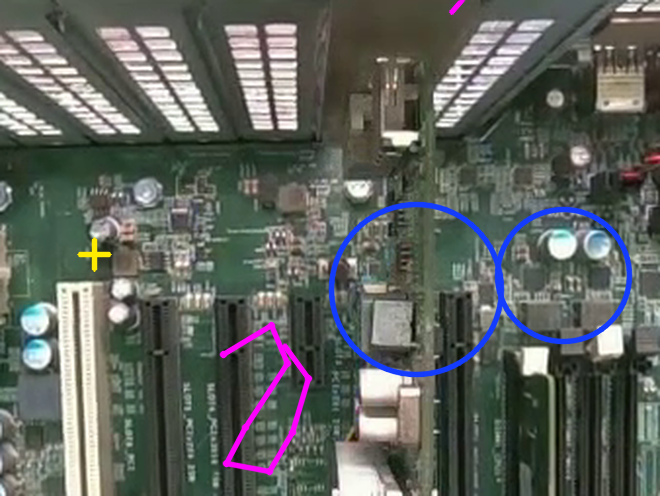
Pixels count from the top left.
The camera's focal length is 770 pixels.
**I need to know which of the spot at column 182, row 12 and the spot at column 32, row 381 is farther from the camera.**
The spot at column 32, row 381.

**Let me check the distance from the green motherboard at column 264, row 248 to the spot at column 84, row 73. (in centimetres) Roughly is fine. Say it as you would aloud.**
Eight centimetres.

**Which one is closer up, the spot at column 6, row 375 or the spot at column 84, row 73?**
The spot at column 84, row 73.

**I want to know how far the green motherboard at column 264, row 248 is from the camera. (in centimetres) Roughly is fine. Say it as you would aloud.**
Twenty-two centimetres.

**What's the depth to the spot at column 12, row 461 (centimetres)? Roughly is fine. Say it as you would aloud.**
Twenty-one centimetres.

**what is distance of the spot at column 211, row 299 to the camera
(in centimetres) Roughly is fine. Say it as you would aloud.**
Twenty-two centimetres.

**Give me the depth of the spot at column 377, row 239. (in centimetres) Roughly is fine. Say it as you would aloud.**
Twenty-two centimetres.

